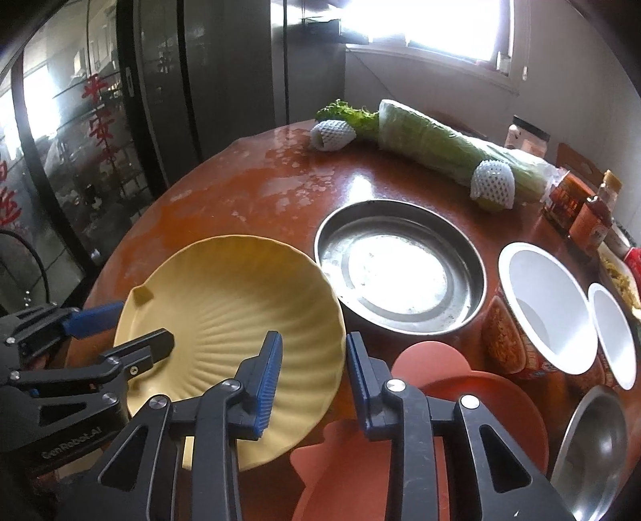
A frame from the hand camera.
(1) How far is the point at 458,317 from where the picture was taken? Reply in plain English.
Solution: I'd say 6.3 inches.
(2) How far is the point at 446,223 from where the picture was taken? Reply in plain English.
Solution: I'd say 8.0 inches.
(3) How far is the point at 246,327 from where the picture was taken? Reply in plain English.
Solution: I'd say 5.9 inches.
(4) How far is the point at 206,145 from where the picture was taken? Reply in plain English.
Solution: I'd say 37.4 inches.
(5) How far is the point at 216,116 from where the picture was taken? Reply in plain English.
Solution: I'd say 32.0 inches.
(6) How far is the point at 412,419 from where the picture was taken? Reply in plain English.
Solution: I'd say 2.4 inches.
